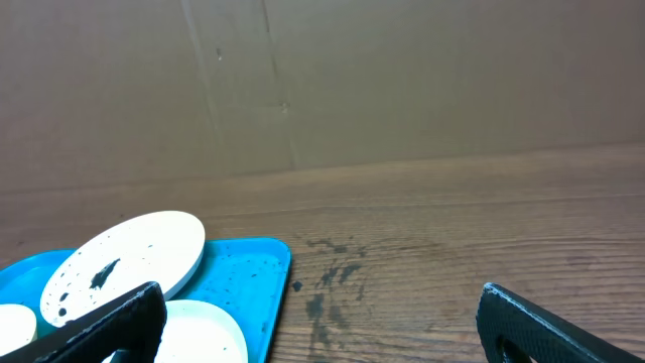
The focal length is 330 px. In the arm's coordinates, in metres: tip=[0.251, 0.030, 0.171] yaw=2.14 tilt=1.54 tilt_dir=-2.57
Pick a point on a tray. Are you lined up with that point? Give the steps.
Tray: at (242, 277)
Going straight down, the gripper lands: below the picture
Gap right in the picture ≈ -0.118 m
Gap up in the picture ≈ 0.218 m
Picture right, in the arm's axes = (cos(yaw), sin(yaw)) = (cos(2.14), sin(2.14)) = (-0.539, 0.842)
Picture up, in the arm's axes = (-sin(yaw), cos(yaw)) = (-0.842, -0.539)
Move = gap right × picture right + gap up × picture up = -0.118 × (-0.539, 0.842) + 0.218 × (-0.842, -0.539) = (-0.120, -0.217) m
New position = tip + move = (0.251, 0.030) + (-0.120, -0.217) = (0.131, -0.187) m
Distance to move = √((-0.120)² + (-0.217)²) = 0.248 m
Lined up (within 0.02 m)? 0.248 ≥ 0.02, so no
